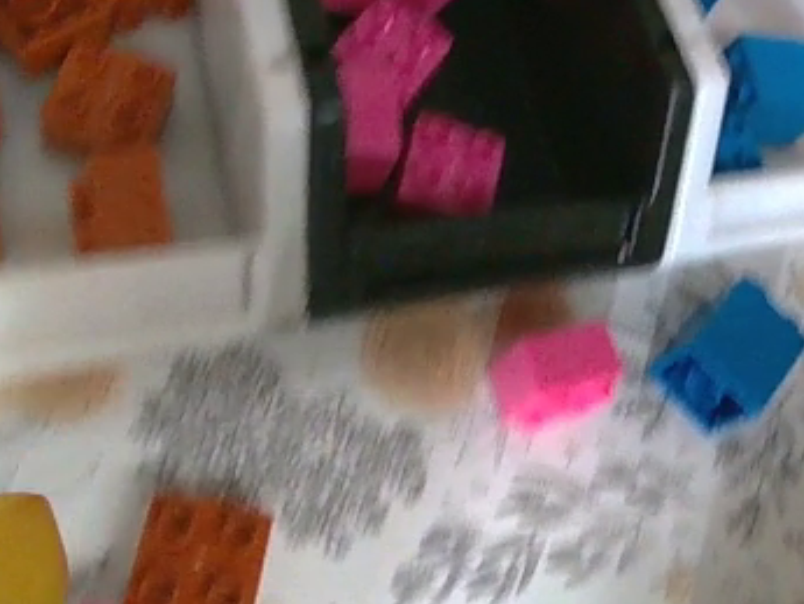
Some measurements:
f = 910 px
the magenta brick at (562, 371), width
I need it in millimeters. Just about 40 mm.
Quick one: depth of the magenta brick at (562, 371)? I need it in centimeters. Its depth is about 27.4 cm.
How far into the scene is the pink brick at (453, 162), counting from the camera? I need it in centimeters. It's 30.3 cm away.
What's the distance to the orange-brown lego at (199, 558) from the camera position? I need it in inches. Its depth is about 9.0 in.
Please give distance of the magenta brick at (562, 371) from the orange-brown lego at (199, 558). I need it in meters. Somewhere around 0.112 m.
